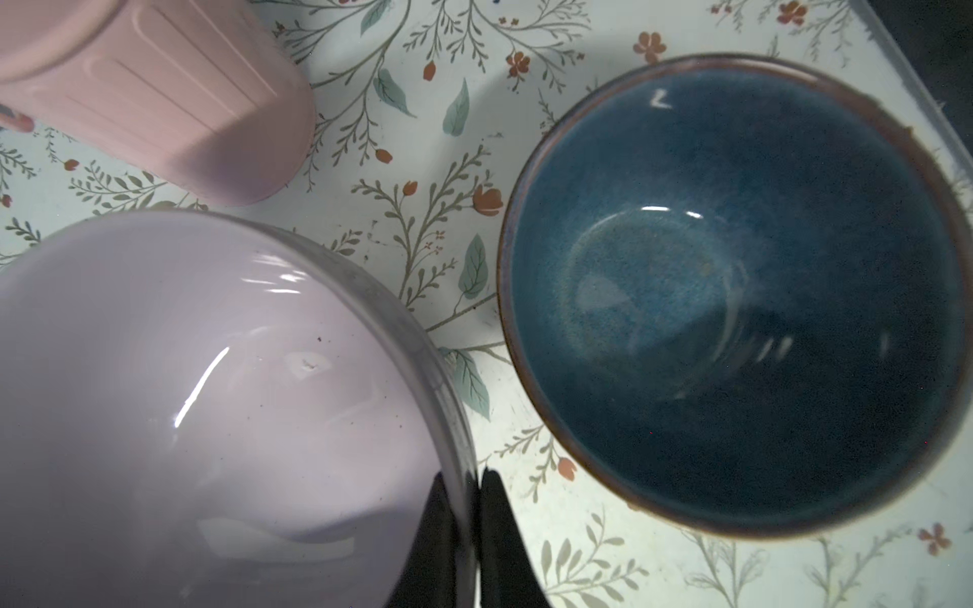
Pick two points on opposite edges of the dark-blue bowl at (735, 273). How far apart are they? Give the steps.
Real size ~ 13.9 cm
Opposite edges: (735, 55), (735, 534)
Apparent size = 534 - 55 = 479 px
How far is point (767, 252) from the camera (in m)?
0.150
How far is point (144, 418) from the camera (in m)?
0.122
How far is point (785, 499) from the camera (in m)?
0.105
